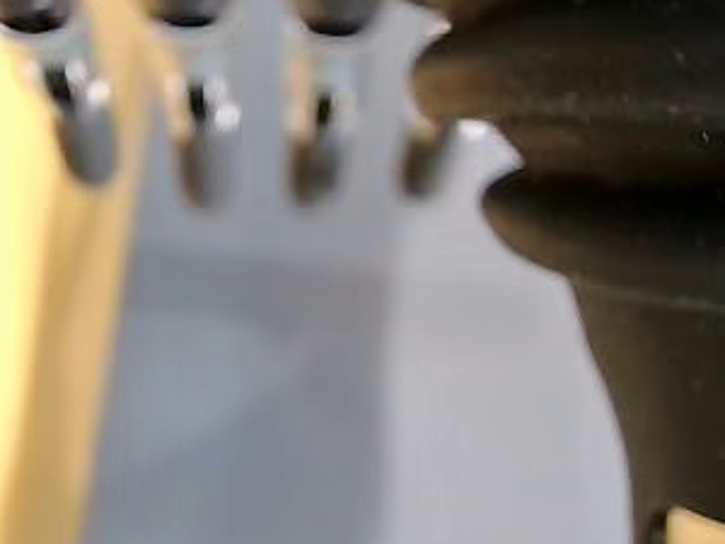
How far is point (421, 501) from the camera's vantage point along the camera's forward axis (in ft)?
2.326

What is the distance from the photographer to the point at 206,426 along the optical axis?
2.228 ft

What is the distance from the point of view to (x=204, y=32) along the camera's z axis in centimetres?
13.1

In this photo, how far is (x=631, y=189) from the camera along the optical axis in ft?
0.192

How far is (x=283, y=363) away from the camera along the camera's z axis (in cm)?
70.5

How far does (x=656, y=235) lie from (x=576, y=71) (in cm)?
1.2

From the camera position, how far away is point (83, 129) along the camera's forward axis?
13.8cm

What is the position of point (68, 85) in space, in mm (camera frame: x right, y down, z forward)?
(-52, -33, 128)

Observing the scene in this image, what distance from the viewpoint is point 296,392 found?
2.305ft

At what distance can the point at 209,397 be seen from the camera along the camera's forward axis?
0.684 meters

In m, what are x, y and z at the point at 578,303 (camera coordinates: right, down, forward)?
(0.017, 0.003, 0.064)

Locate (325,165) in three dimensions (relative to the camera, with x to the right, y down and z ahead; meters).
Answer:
(-0.009, -0.023, 0.163)

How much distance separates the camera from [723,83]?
0.163ft
